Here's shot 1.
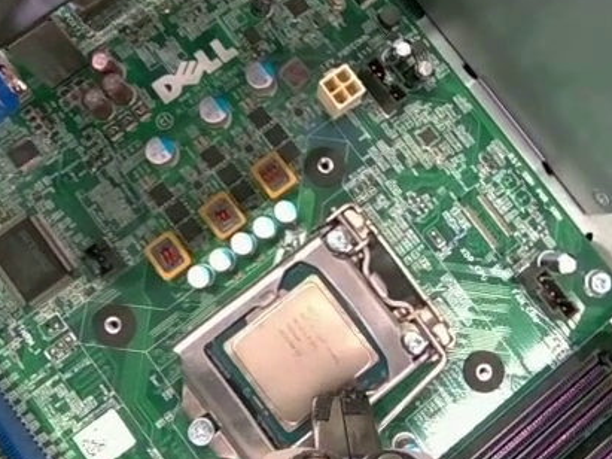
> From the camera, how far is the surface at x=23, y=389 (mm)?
167 millimetres or so.
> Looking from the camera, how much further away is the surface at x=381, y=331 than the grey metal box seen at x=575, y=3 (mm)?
It's 40 millimetres deeper.
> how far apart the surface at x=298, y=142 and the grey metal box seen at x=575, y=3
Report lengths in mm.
Looks like 83 millimetres.
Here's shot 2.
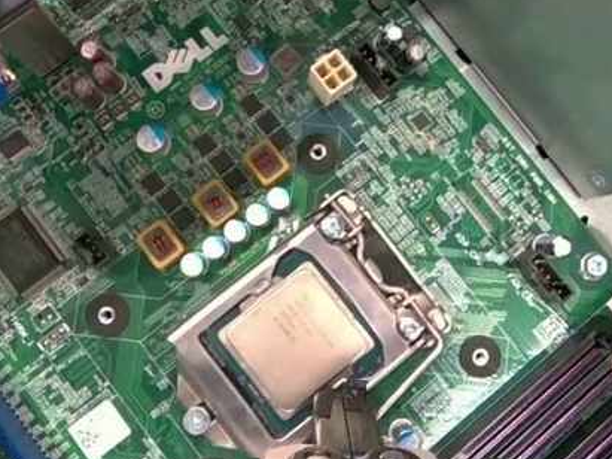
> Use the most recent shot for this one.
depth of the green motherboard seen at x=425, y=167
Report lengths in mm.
I'd say 177 millimetres.
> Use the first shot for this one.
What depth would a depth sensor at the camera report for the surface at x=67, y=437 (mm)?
That's 167 millimetres.
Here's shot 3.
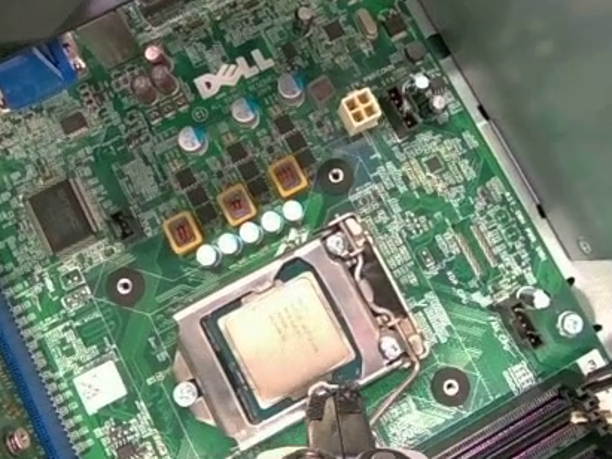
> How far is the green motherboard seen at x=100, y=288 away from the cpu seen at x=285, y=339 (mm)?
They're about 61 millimetres apart.
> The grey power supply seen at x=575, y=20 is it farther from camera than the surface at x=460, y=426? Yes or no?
no
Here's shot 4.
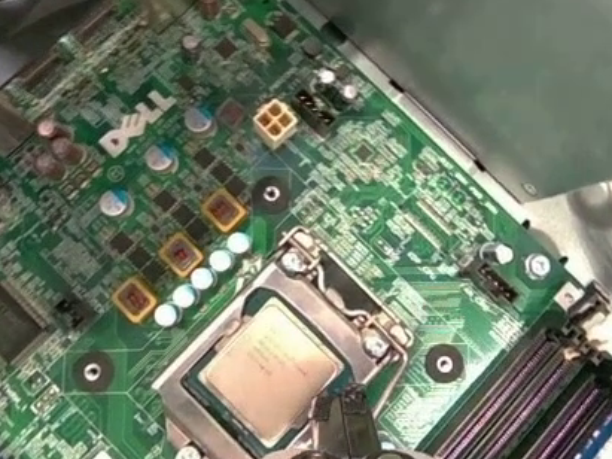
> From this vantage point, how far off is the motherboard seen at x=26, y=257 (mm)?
The depth is 182 millimetres.
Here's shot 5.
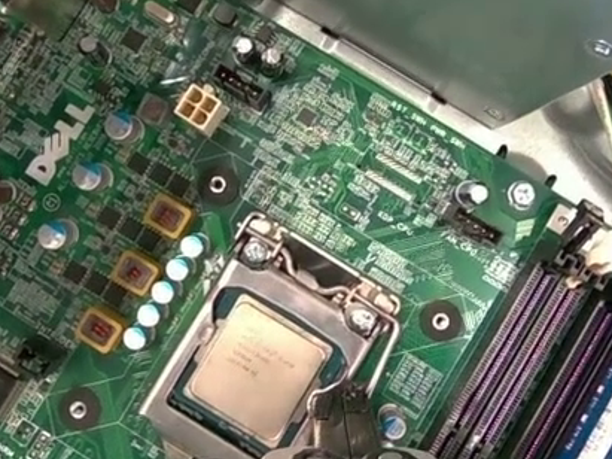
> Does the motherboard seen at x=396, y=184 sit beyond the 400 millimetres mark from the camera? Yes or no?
no
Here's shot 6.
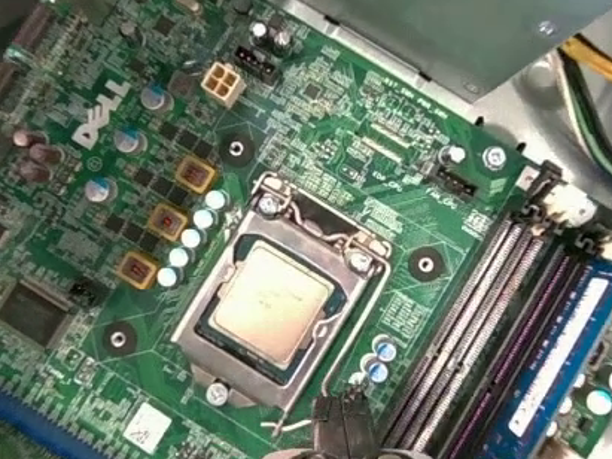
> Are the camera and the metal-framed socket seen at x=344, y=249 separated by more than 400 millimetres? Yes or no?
no
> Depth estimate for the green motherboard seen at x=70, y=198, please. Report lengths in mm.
That's 203 millimetres.
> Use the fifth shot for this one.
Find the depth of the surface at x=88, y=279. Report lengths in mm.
Roughly 173 millimetres.
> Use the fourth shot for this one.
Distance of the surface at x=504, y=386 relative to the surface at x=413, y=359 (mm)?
It's about 29 millimetres.
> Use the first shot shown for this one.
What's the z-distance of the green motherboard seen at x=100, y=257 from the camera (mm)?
Roughly 162 millimetres from the viewpoint.
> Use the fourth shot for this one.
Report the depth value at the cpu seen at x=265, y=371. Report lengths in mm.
178 millimetres or so.
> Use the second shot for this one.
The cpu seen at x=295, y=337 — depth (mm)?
Roughly 165 millimetres.
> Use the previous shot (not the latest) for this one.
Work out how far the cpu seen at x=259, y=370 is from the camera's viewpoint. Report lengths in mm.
Close to 168 millimetres.
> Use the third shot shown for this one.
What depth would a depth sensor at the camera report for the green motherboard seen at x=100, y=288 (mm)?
The depth is 189 millimetres.
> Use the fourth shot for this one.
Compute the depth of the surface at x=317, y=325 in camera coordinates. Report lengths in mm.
Looks like 181 millimetres.
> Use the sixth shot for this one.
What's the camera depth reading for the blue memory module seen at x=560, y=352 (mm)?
182 millimetres, roughly.
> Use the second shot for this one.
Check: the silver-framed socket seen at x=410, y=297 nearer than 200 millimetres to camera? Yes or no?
yes
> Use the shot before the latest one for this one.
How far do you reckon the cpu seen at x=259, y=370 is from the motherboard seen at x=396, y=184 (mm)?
Approximately 66 millimetres.
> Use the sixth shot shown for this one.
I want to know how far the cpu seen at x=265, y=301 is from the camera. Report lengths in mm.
That's 198 millimetres.
